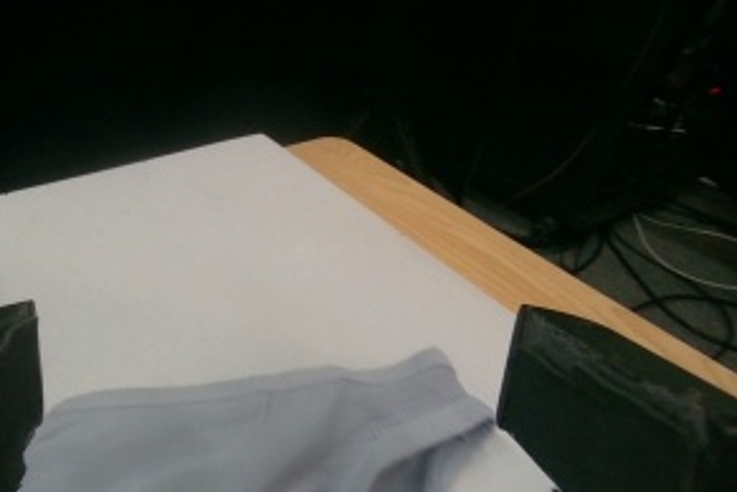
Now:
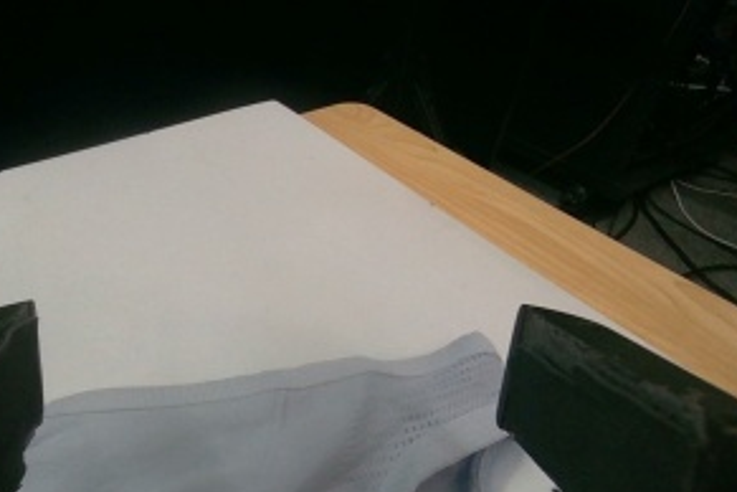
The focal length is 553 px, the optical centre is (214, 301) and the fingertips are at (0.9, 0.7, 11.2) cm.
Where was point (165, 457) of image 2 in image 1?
[163, 447]
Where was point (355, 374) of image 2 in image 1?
[329, 380]
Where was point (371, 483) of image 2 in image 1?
[339, 472]
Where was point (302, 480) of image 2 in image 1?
[282, 467]
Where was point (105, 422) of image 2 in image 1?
[108, 417]
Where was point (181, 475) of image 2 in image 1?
[177, 462]
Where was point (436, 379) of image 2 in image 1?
[398, 386]
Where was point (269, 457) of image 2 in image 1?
[254, 448]
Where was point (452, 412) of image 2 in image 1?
[409, 414]
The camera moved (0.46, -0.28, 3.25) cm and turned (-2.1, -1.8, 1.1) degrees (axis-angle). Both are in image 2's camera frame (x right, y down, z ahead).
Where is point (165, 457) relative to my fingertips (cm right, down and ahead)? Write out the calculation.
Match in image 1: (163, 447)
Lens distortion: small
Without the rotation = (163, 447) rotated by (2.1, 1.8, -1.1) degrees = (183, 426)
Parallax in y = 426 − 457 = -31 px
Pixels from centre = 426 − 301 = 125 px
Depth = (focal length × move down − pixels from centre × move ahead) ÷ parallax = (553 × (-0.28) − 125 × 3.25) ÷ (-31) = (-154.84 − 406.25) ÷ (-31) = -561.09 ÷ (-31) = 18.1 cm
Right of the camera = (x − centre x) × depth ÷ focal length = (165 − 214) × 18.1 ÷ 553 = -1.6 cm
Down from the camera = (y − centre y) × depth ÷ focal length = (457 − 301) × 18.1 ÷ 553 = 5.1 cm
Offset = (right, down, depth) − fingertips = (-1.6, 5.1, 18.1) − (0.9, 0.7, 11.2) = (-2.5, 4.4, 6.9) cm
Between the fingers? no
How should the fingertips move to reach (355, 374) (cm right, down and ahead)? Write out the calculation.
Match in image 1: (329, 380)
Lens distortion: small
Without the rotation = (329, 380) rotated by (2.1, 1.8, -1.1) degrees = (348, 358)
Parallax in y = 358 − 374 = -16 px
Pixels from centre = 358 − 301 = 57 px
Depth = (focal length × move down − pixels from centre × move ahead) ÷ parallax = (553 × (-0.28) − 57 × 3.25) ÷ (-16) = (-154.84 − 185.25) ÷ (-16) = -340.09 ÷ (-16) = 21.3 cm
Right of the camera = (x − centre x) × depth ÷ focal length = (355 − 214) × 21.3 ÷ 553 = 5.4 cm
Down from the camera = (y − centre y) × depth ÷ focal length = (374 − 301) × 21.3 ÷ 553 = 2.8 cm
Offset = (right, down, depth) − fingertips = (5.4, 2.8, 21.3) − (0.9, 0.7, 11.2) = (4.5, 2.1, 10.1) cm
Between the fingers? no
